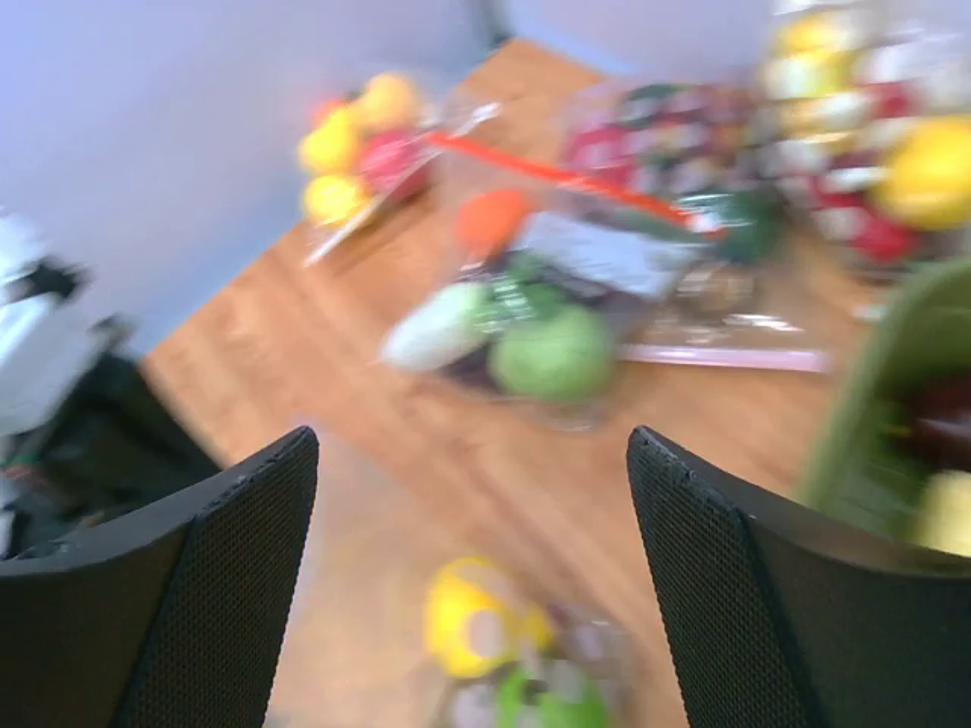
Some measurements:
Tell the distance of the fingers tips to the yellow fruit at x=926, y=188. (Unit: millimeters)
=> 417
